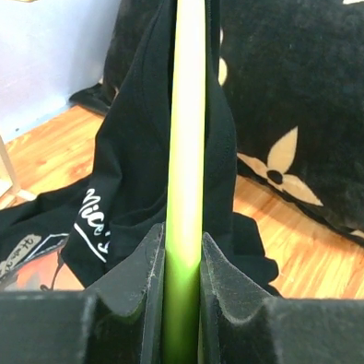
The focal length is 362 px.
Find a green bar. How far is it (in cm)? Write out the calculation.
Position in the image: (187, 152)
Edge pixels: (168, 188), (203, 189)
Size in pixels = √((203 - 168)² + (189 - 188)²) = 35 px
Real size ≈ 1.2 cm
Depth = focal length × real size / size in pixels = 362 × 1.2 / 35 = 12.4 cm
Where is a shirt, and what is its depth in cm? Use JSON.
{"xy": [125, 175], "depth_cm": 24.1}
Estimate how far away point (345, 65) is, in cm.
46.2
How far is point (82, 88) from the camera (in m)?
0.810
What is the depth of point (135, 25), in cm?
60.9
